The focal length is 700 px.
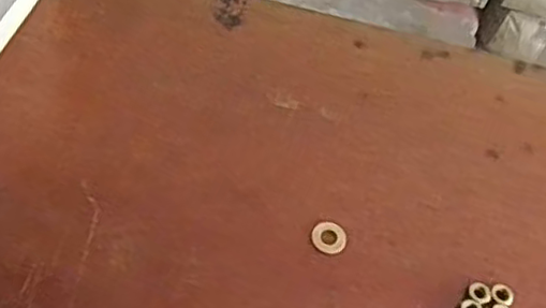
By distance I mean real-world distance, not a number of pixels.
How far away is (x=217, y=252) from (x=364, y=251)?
74 millimetres

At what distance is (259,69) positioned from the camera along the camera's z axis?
41.4 cm

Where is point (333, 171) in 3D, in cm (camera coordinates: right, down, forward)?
(3.2, 0.9, 38.2)

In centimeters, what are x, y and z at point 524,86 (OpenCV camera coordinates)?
(14.6, -4.0, 42.1)

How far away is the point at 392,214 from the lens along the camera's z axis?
371mm

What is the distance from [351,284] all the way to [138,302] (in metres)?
0.103

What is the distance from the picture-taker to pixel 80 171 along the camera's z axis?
362 millimetres

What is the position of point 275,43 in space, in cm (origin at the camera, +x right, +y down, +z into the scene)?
(0.1, -6.7, 42.4)

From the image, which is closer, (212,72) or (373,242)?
(373,242)

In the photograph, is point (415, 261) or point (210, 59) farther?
point (210, 59)

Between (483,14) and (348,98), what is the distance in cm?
84.7

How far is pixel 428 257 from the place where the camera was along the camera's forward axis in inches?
14.17

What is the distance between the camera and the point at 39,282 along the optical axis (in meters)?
0.328

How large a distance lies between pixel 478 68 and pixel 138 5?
0.689 feet

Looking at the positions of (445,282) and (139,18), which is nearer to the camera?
(445,282)

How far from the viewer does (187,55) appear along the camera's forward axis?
0.414 meters

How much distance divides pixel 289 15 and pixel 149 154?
131 millimetres

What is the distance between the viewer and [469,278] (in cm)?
35.5

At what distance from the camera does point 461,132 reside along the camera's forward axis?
40.2 centimetres

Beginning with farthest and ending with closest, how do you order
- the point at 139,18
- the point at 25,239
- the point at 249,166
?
the point at 139,18 → the point at 249,166 → the point at 25,239

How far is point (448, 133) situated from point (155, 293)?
0.185 meters

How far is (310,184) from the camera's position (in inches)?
14.82

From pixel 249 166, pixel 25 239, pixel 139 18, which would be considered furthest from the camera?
pixel 139 18
